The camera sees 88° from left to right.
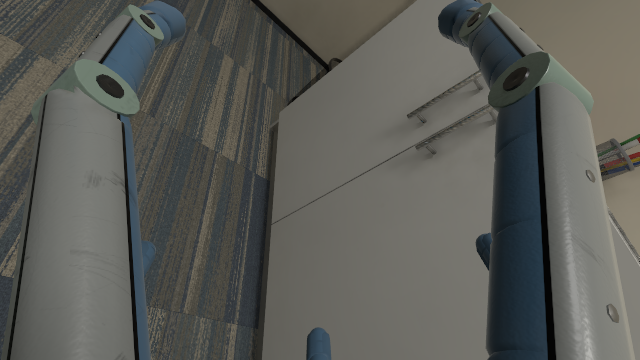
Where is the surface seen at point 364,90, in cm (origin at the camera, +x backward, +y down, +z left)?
(-96.0, -25.8, -12.8)

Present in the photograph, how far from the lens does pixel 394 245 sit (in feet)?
2.155

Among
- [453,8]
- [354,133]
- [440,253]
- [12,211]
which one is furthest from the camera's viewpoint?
[354,133]

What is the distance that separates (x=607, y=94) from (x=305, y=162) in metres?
0.847

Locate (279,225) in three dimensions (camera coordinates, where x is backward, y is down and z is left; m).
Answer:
(-0.962, 0.131, 0.117)

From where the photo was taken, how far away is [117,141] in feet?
0.195

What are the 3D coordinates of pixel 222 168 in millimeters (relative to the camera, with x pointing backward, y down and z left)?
(-1061, -37, 310)

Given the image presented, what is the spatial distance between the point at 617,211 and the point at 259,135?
107.9 cm

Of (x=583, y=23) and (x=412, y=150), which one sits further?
(x=583, y=23)

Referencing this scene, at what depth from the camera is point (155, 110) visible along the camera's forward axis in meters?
0.967

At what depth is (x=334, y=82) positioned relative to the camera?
1100 mm

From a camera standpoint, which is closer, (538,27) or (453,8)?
(453,8)

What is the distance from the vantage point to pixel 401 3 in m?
1.760

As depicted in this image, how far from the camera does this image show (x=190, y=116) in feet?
3.469

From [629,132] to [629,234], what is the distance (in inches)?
10.46

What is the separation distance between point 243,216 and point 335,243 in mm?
382

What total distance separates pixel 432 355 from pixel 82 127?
58.3 cm

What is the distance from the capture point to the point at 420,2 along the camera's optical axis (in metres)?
0.956

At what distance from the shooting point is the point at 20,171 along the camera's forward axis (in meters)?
0.660

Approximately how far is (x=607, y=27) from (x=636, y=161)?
481 millimetres

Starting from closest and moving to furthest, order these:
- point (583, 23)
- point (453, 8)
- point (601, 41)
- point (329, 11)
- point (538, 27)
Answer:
point (453, 8), point (601, 41), point (583, 23), point (538, 27), point (329, 11)

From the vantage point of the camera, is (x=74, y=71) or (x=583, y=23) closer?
(x=74, y=71)

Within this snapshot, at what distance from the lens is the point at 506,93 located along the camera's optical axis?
6.9cm
